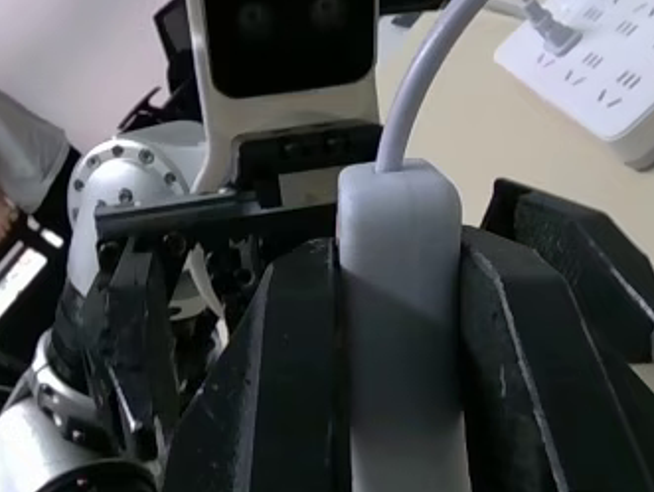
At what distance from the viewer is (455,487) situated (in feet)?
0.315

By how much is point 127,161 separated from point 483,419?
0.240m

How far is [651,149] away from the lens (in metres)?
0.360

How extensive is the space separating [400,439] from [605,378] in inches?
1.29

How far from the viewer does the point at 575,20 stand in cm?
45.1

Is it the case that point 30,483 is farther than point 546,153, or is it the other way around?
point 546,153

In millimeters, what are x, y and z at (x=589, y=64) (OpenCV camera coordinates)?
(142, -98, 417)

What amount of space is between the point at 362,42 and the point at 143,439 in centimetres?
10.4

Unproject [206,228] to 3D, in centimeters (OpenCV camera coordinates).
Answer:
(-2.8, -0.4, 18.0)

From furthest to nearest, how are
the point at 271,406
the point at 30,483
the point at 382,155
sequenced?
1. the point at 30,483
2. the point at 382,155
3. the point at 271,406

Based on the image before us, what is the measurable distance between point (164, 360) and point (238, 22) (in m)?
0.077

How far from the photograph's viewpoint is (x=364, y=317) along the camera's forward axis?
89 millimetres

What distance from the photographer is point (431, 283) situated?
8.8 centimetres

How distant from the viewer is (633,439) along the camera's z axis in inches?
2.49

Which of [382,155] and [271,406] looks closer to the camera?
[271,406]

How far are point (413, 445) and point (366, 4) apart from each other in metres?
0.115

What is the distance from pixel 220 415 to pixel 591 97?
1.218 ft

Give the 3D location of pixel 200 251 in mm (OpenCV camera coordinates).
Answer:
(-31, 1, 191)

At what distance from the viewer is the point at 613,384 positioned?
0.067 m

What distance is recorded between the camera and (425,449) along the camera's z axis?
3.71 inches

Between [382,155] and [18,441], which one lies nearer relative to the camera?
[382,155]

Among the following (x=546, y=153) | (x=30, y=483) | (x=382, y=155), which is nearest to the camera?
(x=382, y=155)

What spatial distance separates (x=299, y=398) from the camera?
6.5 centimetres
